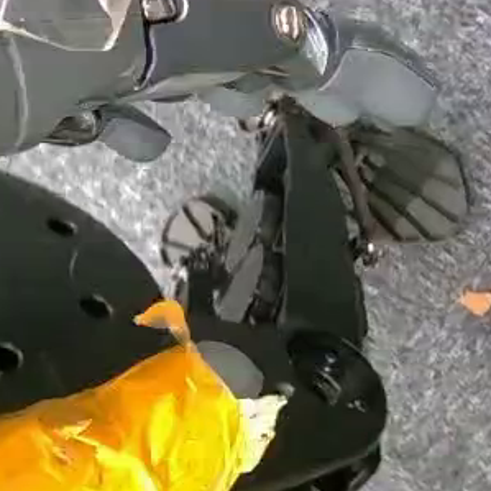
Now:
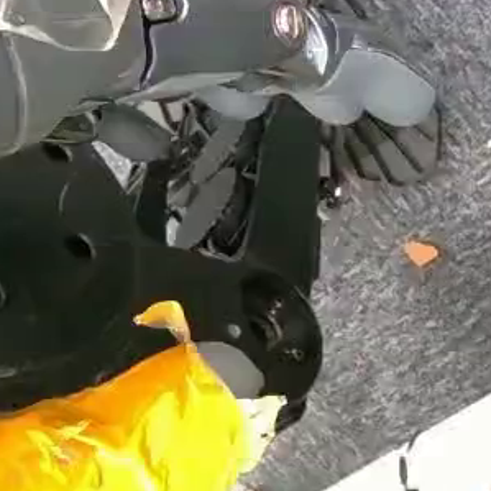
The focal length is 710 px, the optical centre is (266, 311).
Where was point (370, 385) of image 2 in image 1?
[464, 452]
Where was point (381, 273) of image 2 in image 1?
[445, 332]
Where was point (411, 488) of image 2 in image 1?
out of view
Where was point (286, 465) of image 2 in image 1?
out of view
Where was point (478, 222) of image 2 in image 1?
out of view
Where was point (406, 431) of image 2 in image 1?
out of view
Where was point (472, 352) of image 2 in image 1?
out of view
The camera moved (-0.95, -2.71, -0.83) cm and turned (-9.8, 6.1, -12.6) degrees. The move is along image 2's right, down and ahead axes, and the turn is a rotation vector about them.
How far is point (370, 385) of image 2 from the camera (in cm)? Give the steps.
Match in image 1: (464, 452)
Lens distortion: small
With the camera's turn undone = (464, 452) rotated by (9.8, -6.1, 12.6) degrees = (361, 358)
Parallax in y = 358 - 385 = -27 px
Pixels from centre = 358 - 311 = 47 px
Depth = (focal length × move down - pixels from centre × move ahead) / parallax = (710 × (-2.71) - 47 × (-0.83)) / (-27) = (-1924.1 - (-39.01)) / (-27) = -1885.09 / (-27) = 69.8 cm
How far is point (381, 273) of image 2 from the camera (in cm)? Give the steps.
Match in image 1: (445, 332)
Lens distortion: small
With the camera's turn undone = (445, 332) rotated by (9.8, -6.1, 12.6) degrees = (372, 242)
Parallax in y = 242 - 273 = -31 px
Pixels from centre = 242 - 311 = -69 px
Depth = (focal length × move down - pixels from centre × move ahead) / parallax = (710 × (-2.71) - (-69) × (-0.83)) / (-31) = (-1924.1 - 57.27) / (-31) = -1981.37 / (-31) = 63.9 cm
